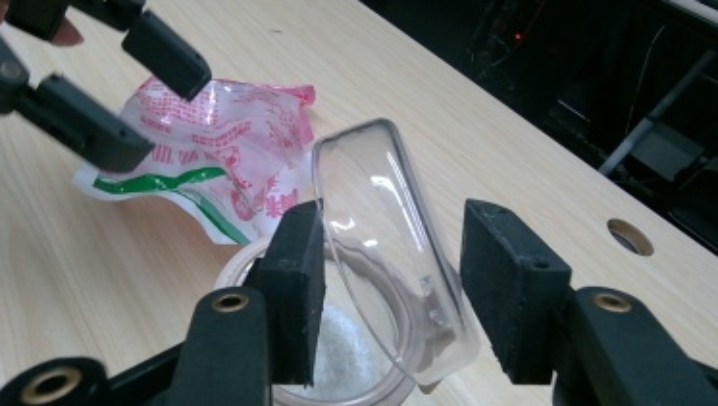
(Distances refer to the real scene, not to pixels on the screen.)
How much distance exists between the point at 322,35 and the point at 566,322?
0.539m

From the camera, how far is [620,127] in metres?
1.733

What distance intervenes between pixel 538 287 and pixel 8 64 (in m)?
0.171

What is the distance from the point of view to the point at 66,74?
34.5cm

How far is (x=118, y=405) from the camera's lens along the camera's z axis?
2.35 inches

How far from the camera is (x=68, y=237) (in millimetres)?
243

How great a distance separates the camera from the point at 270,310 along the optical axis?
0.240ft

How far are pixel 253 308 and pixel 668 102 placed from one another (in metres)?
1.721

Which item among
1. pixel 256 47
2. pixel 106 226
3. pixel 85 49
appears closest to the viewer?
pixel 106 226

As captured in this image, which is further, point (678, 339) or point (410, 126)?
point (410, 126)

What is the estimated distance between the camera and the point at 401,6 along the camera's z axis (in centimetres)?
157.6

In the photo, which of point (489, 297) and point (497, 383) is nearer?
point (489, 297)

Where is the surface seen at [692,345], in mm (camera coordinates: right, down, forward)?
(267, 115, 333)

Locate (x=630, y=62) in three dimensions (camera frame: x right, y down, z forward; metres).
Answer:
(1.099, -0.569, 1.693)

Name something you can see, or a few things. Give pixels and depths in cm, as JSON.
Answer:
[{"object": "bag", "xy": [220, 151], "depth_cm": 23.6}]

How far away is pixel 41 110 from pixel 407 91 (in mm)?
411

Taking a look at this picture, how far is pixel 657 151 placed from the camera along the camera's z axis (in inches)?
57.07

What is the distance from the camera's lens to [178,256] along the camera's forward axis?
25.5 centimetres
